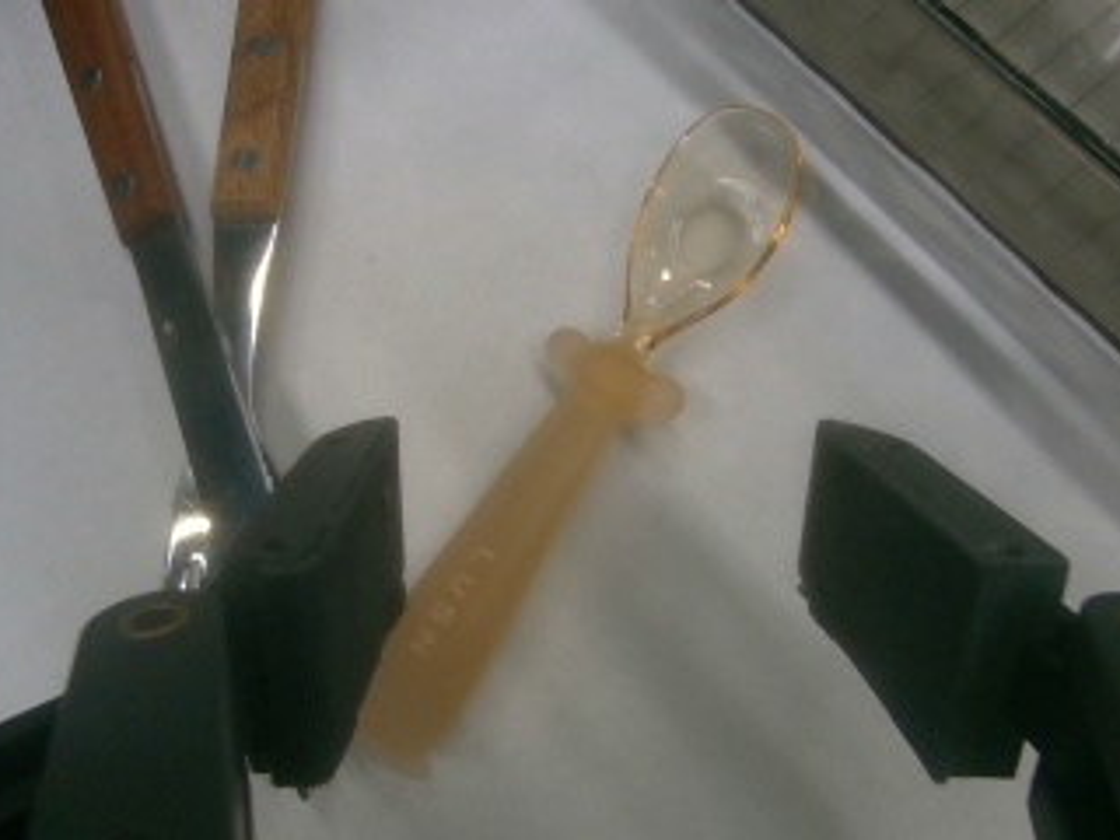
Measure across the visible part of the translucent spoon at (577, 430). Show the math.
True size: about 14.0 cm
Edges: (374, 749), (776, 121)
Size in the image = sqrt((776 - 374)^2 + (749 - 121)^2) = 746 px
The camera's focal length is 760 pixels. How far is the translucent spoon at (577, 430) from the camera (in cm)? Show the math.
Distance = focal length * true size / size in the image = 760 * 14.0 / 746 = 14.3 cm
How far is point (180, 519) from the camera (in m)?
0.142
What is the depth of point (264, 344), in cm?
15.1
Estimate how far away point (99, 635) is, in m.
0.063
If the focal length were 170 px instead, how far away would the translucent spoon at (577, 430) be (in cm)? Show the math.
Distance = focal length * true size / size in the image = 170 * 14.0 / 746 = 3.2 cm
